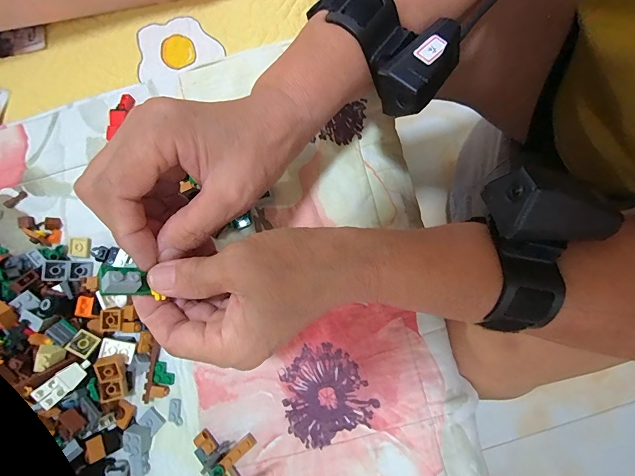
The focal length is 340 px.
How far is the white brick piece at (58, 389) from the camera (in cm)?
24.0
